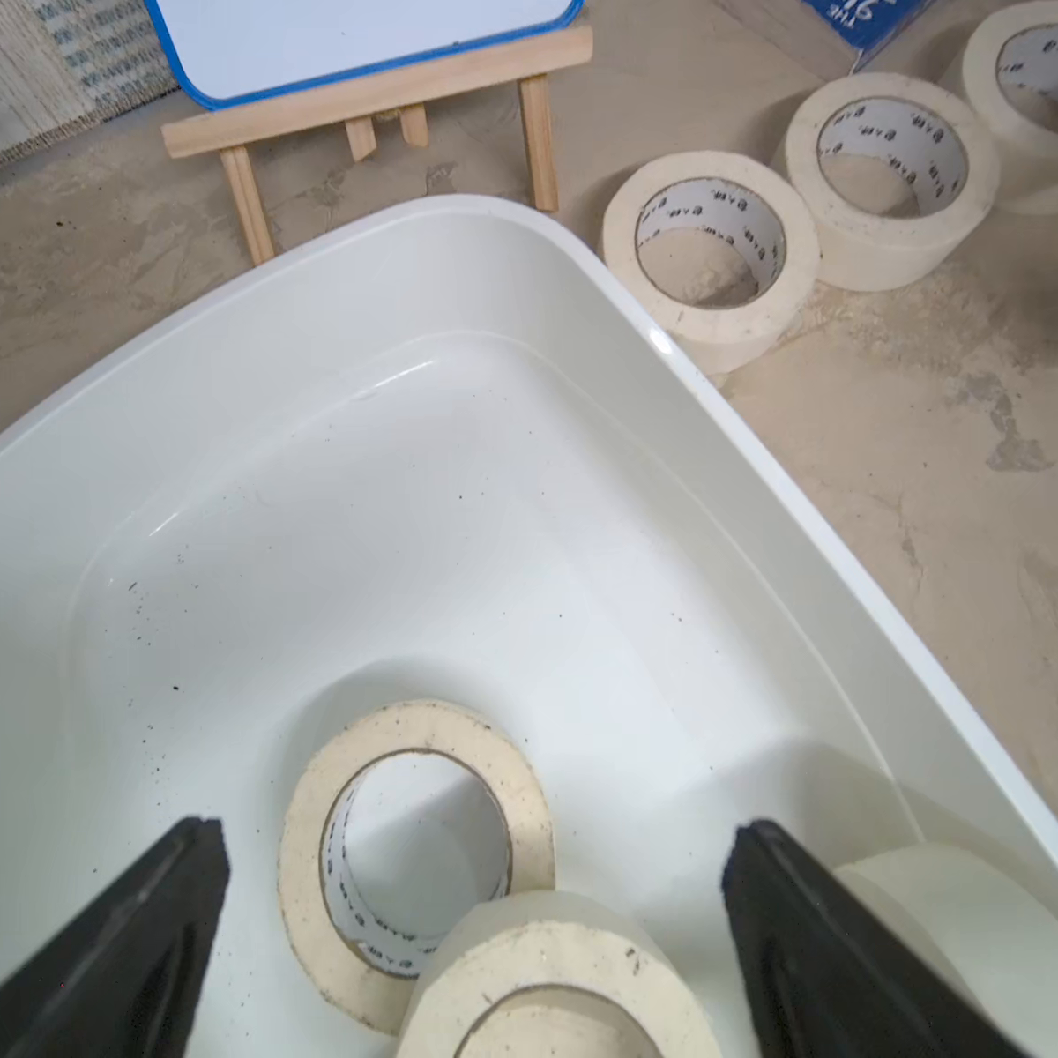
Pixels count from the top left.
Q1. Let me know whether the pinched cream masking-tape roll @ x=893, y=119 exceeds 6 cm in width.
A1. Yes.

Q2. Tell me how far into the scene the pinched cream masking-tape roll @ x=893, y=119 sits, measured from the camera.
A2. 34.4 cm.

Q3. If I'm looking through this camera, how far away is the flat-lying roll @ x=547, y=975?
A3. 20.1 cm.

